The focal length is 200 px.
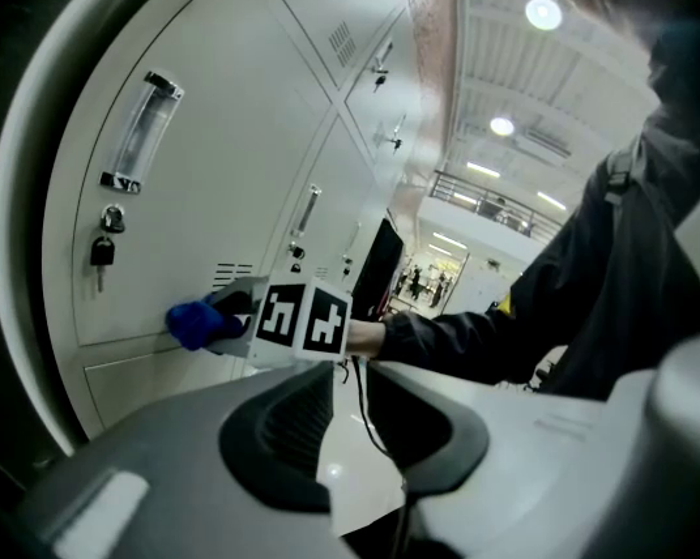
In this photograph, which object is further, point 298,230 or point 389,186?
point 389,186

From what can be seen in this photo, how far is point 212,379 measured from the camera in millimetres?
299

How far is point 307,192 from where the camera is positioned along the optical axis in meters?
0.344

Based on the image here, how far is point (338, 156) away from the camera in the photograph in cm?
37.5

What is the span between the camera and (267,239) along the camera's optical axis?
306 millimetres

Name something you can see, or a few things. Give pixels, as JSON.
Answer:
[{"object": "dark sleeve", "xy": [453, 328]}]

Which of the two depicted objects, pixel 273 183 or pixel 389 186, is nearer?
pixel 273 183

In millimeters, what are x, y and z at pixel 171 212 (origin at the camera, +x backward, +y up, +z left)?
(-156, 68, 185)

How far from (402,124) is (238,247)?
28.62 inches

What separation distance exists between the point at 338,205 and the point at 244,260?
27.6cm

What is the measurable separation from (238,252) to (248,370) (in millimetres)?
286

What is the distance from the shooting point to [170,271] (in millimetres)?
179

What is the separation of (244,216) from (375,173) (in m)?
0.474

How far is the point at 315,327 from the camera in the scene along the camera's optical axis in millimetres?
151

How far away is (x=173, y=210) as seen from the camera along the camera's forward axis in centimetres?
15.6

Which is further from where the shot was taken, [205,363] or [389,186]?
[389,186]

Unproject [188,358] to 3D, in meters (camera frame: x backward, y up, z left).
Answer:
(-0.239, -0.122, 0.243)

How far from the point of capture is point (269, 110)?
194 millimetres
